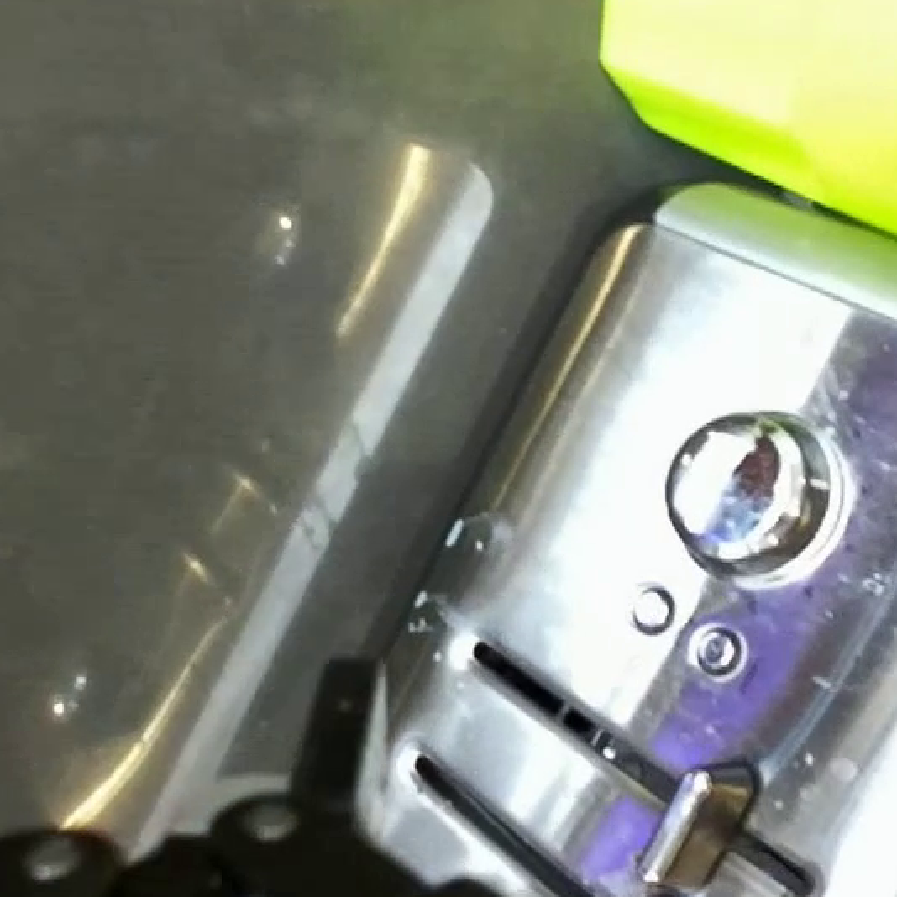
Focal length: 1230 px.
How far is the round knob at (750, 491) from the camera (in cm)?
25.6
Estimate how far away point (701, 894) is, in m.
0.27
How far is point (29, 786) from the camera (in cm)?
31.8
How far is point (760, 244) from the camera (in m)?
0.28
